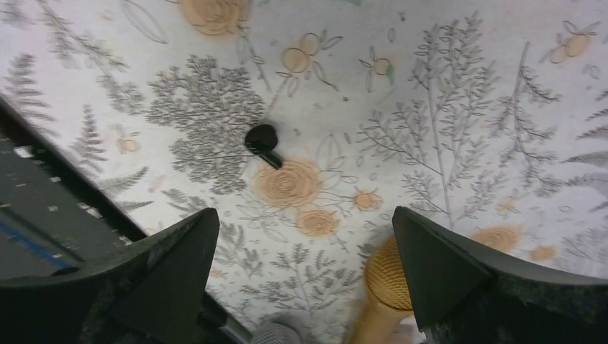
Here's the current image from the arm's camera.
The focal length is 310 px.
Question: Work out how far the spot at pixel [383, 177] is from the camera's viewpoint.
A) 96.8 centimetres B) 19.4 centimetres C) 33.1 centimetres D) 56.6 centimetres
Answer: B

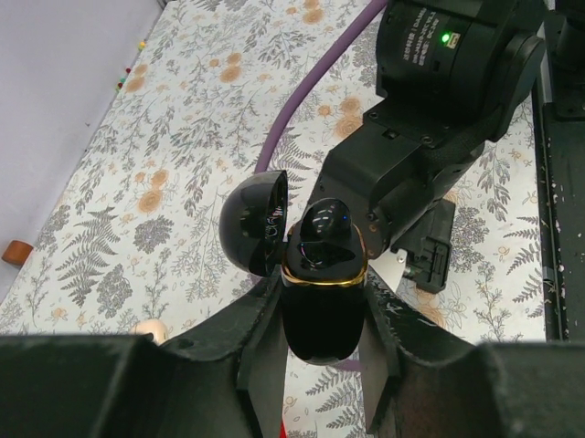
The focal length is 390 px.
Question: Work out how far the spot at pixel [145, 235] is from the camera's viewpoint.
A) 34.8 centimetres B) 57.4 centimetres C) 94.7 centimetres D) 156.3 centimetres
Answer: B

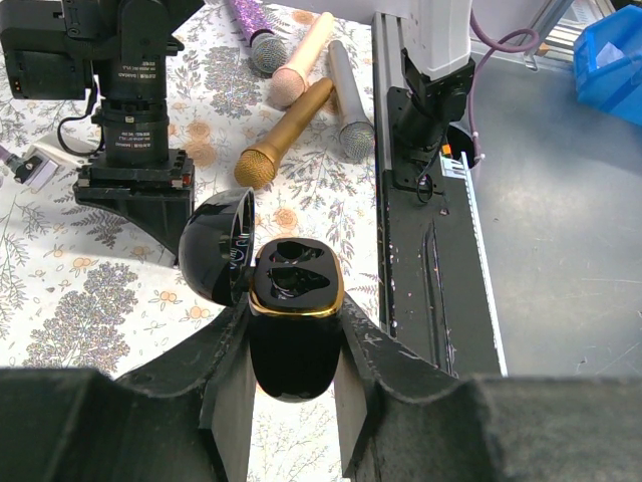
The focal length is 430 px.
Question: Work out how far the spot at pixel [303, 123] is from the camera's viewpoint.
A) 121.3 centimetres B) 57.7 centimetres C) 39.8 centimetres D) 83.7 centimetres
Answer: B

